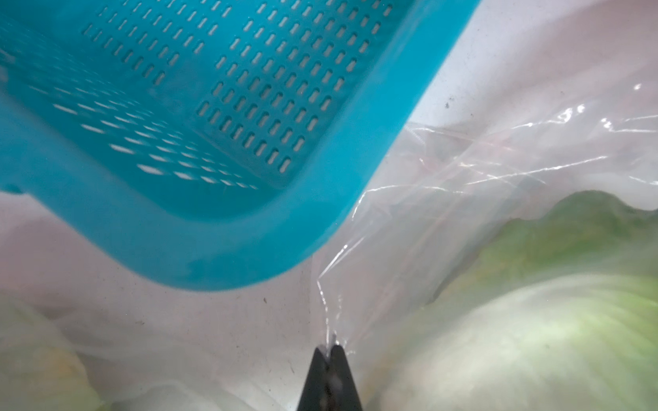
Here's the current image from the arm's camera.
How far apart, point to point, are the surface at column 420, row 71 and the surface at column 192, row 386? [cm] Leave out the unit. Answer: 17.5
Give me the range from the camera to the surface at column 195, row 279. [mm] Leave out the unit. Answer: 53
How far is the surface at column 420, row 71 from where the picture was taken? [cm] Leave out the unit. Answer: 6.1
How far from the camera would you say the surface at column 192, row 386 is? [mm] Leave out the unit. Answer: 142
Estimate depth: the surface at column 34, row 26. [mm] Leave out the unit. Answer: 164
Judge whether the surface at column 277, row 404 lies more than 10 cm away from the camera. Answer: yep
